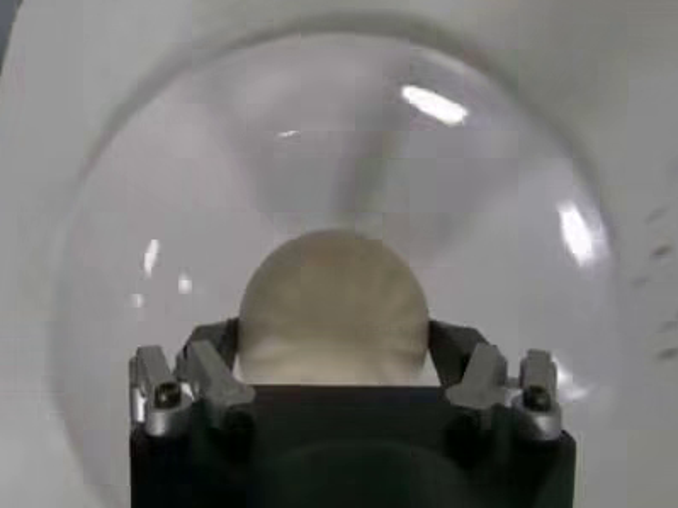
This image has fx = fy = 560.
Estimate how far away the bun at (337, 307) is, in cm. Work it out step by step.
Physical size ≈ 7.6 cm
Edges: (240, 307), (427, 307)
Apparent size = 427 − 240 = 187 px
Depth = focal length × physical size ÷ apparent size = 560 × 7.6 ÷ 187 = 22.8 cm
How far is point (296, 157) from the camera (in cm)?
31.9
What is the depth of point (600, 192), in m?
0.337
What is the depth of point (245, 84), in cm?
30.1
